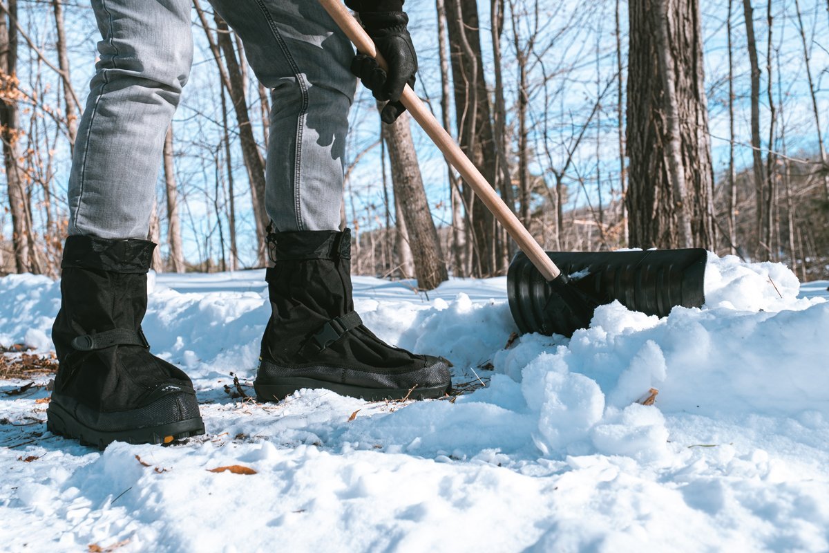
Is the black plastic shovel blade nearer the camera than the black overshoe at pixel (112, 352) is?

No

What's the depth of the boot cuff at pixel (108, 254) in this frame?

About 1.2 metres

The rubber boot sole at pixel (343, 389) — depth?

About 1.4 metres

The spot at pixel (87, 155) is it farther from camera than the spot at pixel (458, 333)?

No

